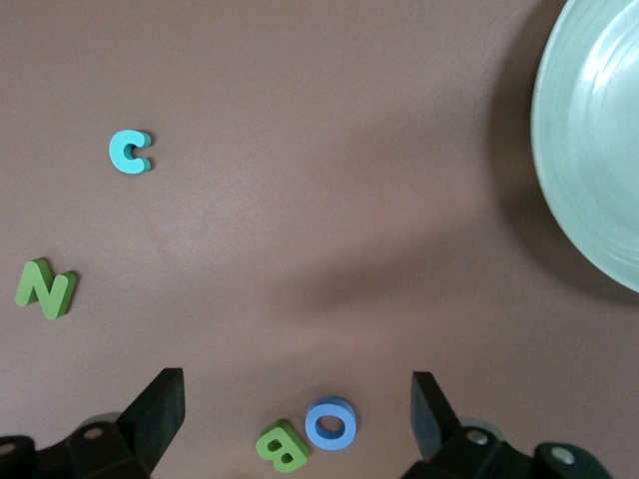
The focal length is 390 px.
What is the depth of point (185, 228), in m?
0.233
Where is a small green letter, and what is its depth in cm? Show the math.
Pixel: (281, 446)
Endpoints: (268, 459), (298, 436)
Apparent size = sqrt((298 - 268)^2 + (459 - 436)^2) = 38 px
True size ≈ 2.5 cm
Depth = focal length * true size / apparent size = 390 * 2.5 / 38 = 25.7 cm
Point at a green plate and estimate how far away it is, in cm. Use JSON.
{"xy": [586, 87], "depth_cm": 19.9}
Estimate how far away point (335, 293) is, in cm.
23.3
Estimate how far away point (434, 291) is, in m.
0.228
